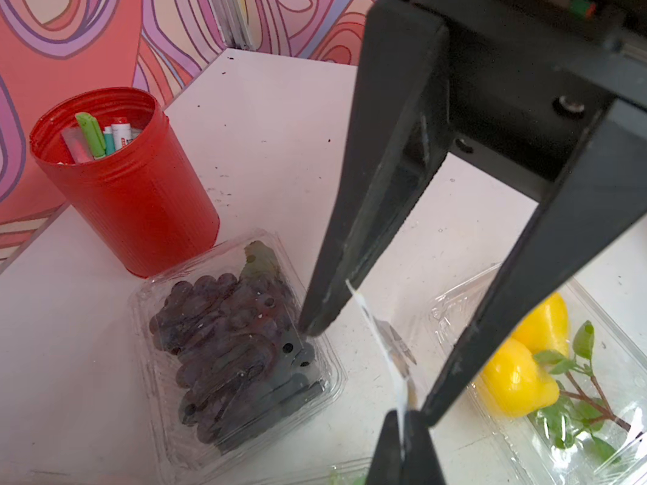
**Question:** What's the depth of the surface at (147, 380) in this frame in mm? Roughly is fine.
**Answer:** 418 millimeters

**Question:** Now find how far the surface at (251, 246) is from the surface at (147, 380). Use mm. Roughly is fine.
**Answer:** 143 millimeters

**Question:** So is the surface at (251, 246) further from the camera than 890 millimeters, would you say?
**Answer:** no

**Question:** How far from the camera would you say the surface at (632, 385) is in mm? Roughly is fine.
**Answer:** 271 millimeters

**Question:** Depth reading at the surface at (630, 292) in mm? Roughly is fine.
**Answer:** 368 millimeters

